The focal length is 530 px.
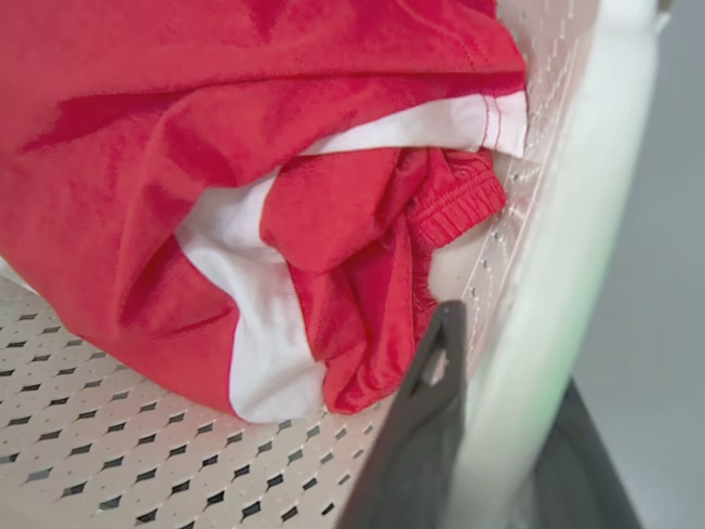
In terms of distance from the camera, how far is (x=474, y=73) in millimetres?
192

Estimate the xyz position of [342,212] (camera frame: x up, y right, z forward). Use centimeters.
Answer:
(1.8, -0.3, 19.2)

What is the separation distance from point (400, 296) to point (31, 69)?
144 millimetres

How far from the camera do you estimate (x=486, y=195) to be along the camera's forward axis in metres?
0.199

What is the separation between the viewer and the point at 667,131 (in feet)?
1.266

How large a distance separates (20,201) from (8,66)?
0.045 meters

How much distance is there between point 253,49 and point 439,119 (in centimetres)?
6.6

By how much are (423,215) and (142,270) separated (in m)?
0.100

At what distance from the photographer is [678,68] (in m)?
0.384

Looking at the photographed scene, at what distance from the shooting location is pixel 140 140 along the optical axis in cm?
20.0

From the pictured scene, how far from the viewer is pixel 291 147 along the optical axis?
19.2 cm

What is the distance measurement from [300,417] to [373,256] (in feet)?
0.225

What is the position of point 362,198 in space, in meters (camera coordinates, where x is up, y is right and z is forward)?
(0.023, 0.004, 0.192)

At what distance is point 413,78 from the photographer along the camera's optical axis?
0.194m

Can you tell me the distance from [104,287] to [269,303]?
0.055 metres

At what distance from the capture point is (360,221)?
190mm

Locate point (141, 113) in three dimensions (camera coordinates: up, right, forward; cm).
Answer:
(5.1, -7.0, 20.1)

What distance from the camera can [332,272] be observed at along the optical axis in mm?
199
